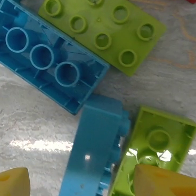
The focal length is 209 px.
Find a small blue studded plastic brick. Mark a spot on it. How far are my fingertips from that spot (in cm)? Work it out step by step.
Where the fingertips would meet: at (81, 175), depth ≈ 9.3 cm
Small blue studded plastic brick: at (91, 155), depth ≈ 10.4 cm
Forward = object depth − fingertip depth = 10.4 − 9.3 = 1.1 cm
Right of the fingertips ≈ 0.5 cm
Down from the fingertips ≈ -0.6 cm
Total distance = √(forward² + right² + down²) = √(1.1² + 0.5² + (-0.6)²) = 1.3 cm
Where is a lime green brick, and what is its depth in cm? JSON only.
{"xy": [153, 150], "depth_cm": 11.8}
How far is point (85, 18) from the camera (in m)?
0.112
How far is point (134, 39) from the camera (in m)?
0.109
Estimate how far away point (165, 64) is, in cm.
11.8
